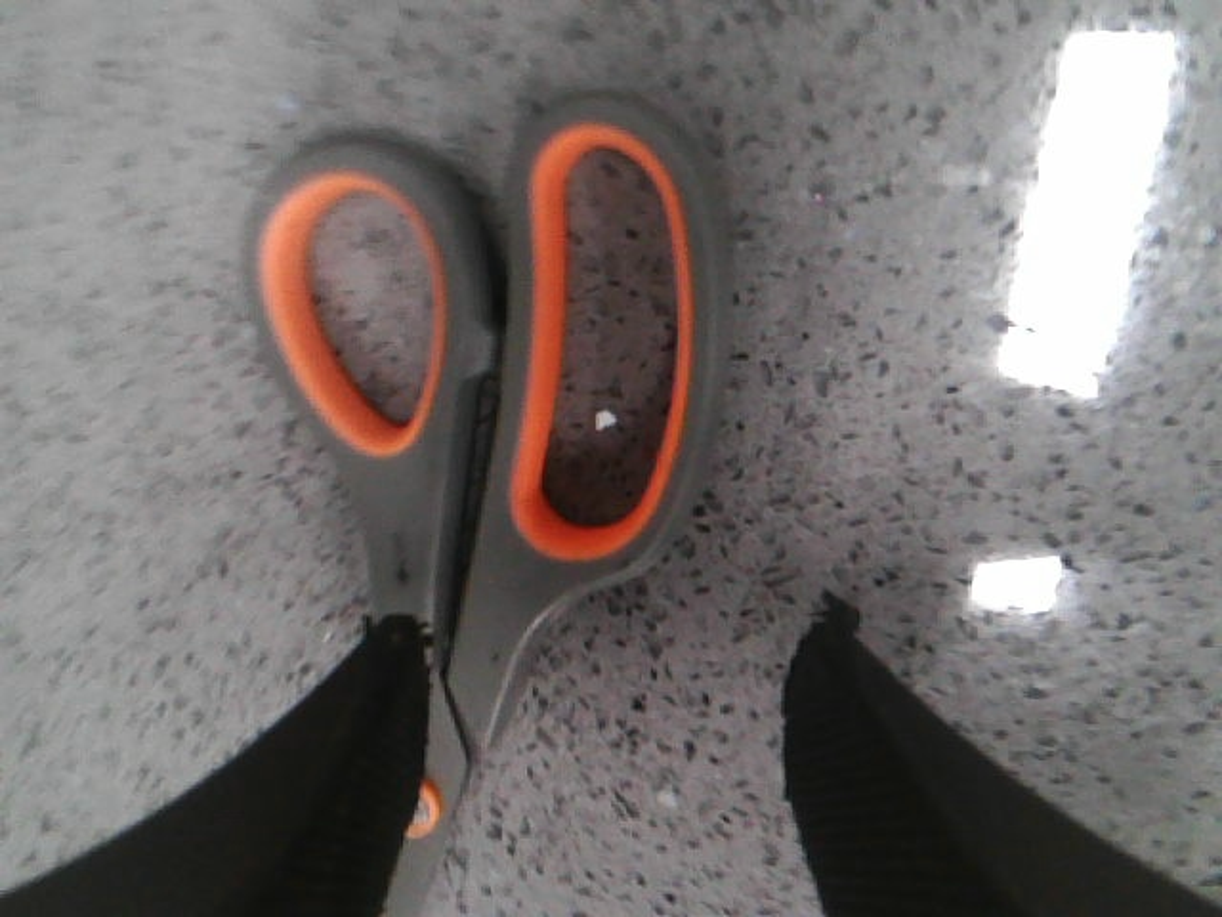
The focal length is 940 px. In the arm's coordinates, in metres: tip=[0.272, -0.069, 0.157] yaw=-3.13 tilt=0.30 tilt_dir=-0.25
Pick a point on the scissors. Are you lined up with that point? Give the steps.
Scissors: at (485, 365)
Spot straight below the gripper: (675, 560)
Offset right in the picture ≈ -0.030 m
Offset up in the picture ≈ 0.031 m
Picture right, in the arm's axes = (cos(yaw), sin(yaw)) = (cos(-3.13), sin(-3.13)) = (-1.000, -0.012)
Picture up, in the arm's axes = (-sin(yaw), cos(yaw)) = (0.012, -1.000)
Move = offset right · picture right + offset up · picture up = -0.030 · (-1.000, -0.012) + 0.031 · (0.012, -1.000) = (0.030, -0.031) m
New position = tip + move = (0.272, -0.069) + (0.030, -0.031) = (0.302, -0.100) m
Length of the move = √(0.030² + (-0.031)²) = 0.043 m
Lined up (within 0.02 m)? 0.043 ≥ 0.02, so no
